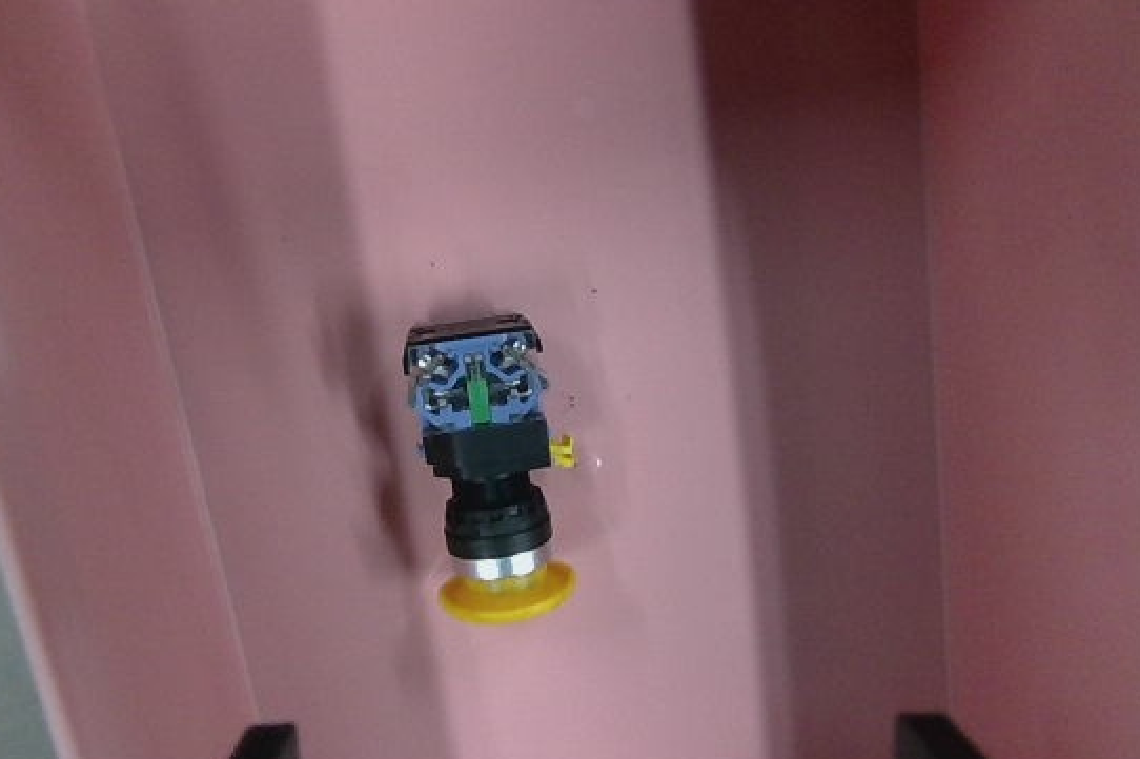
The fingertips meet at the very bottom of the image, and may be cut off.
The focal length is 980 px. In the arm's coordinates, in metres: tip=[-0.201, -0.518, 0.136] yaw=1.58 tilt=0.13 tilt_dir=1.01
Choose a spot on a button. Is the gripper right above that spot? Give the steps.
Button: at (486, 474)
Spot straight below the gripper: (524, 547)
Error right in the picture ≈ -0.009 m
Error up in the picture ≈ 0.020 m
Picture right, in the arm's axes = (cos(yaw), sin(yaw)) = (cos(1.58), sin(1.58)) = (-0.009, 1.000)
Picture up, in the arm's axes = (-sin(yaw), cos(yaw)) = (-1.000, -0.009)
Move = error right * picture right + error up * picture up = -0.009 * (-0.009, 1.000) + 0.020 * (-1.000, -0.009) = (-0.020, -0.009) m
New position = tip + move = (-0.201, -0.518) + (-0.020, -0.009) = (-0.221, -0.527) m
Length of the move = sqrt((-0.020)^2 + (-0.009)^2) = 0.022 m
Lined up (within 0.02 m)? 0.022 >= 0.02, so no
